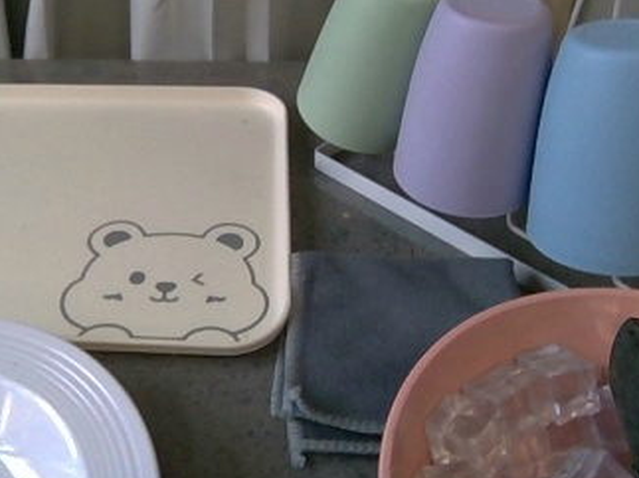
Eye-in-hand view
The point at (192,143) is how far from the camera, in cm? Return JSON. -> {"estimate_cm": 56.5}
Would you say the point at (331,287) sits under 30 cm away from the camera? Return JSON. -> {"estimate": false}
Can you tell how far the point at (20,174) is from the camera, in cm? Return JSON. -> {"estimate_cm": 52.3}
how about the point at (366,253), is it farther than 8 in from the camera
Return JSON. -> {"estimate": true}
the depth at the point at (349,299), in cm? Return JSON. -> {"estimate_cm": 42.6}
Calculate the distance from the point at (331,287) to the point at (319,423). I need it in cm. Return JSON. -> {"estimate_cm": 8.2}
